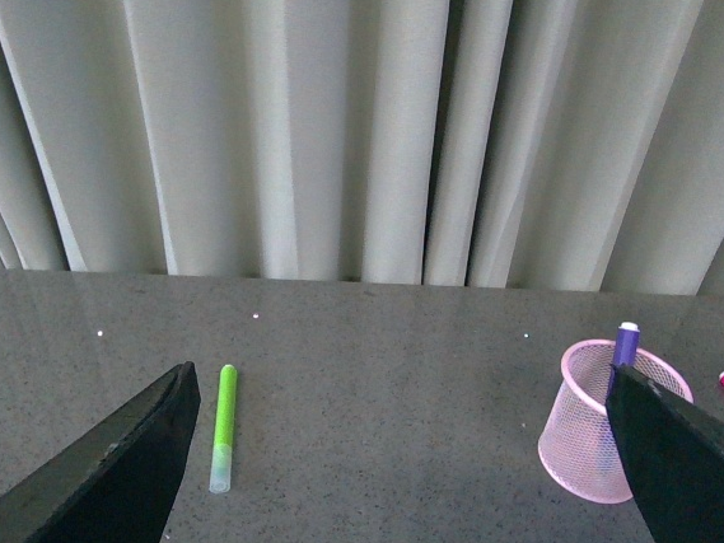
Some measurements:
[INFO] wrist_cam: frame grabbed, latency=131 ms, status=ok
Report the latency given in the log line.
131 ms

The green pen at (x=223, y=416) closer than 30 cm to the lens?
nope

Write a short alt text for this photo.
A robot gripper's view of a dark tabletop with a green marker-like stick and a pink mesh cup in front of pale grey curtains.

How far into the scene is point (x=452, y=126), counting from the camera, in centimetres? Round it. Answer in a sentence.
Point (x=452, y=126) appears at a camera distance of 56 cm.

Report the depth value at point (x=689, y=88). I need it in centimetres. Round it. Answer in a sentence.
Point (x=689, y=88) appears at a camera distance of 58 cm.

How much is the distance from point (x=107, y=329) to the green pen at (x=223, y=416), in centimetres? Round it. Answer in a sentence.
distance from point (x=107, y=329) to the green pen at (x=223, y=416) is roughly 20 cm

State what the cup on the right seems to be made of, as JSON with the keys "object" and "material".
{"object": "cup", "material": "mesh, probably metal wire"}

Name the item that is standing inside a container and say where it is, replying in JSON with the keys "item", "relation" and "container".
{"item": "purple marker-like stick", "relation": "in", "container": "pink mesh cup"}

